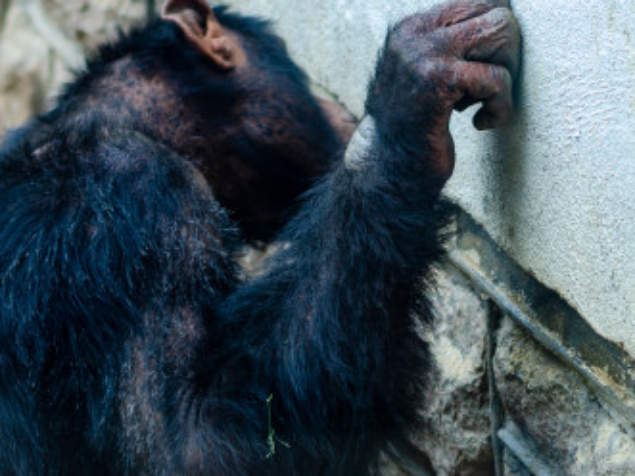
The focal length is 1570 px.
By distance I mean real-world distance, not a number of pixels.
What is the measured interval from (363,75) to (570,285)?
0.77 meters

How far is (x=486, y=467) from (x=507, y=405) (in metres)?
0.19

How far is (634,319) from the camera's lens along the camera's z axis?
2242mm

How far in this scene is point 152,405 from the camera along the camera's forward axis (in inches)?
95.8

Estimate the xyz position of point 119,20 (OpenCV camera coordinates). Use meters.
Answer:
(-0.54, -0.59, 4.30)

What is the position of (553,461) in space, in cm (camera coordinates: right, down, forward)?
(40, 37, 262)

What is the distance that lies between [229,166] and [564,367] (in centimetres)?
72

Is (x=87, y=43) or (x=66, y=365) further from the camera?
(x=87, y=43)

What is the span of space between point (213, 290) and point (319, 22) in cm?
88

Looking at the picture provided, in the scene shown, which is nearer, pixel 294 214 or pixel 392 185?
pixel 392 185

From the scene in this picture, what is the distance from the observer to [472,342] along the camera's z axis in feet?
9.34

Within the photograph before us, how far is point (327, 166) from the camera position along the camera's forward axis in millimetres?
2848

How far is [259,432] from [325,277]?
260 millimetres

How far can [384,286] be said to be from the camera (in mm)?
2325

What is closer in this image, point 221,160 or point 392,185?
point 392,185

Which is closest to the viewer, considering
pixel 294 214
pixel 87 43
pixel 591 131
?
pixel 591 131

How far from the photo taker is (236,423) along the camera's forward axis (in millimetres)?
2394

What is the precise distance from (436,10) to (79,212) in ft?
2.18

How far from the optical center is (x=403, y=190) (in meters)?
2.28

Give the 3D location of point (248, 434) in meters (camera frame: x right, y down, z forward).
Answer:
(-0.10, 0.30, 2.39)

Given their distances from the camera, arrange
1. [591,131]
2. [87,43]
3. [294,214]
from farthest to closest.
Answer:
[87,43] > [294,214] > [591,131]

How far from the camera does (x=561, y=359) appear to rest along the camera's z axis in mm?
2555

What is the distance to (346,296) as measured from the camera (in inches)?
91.9
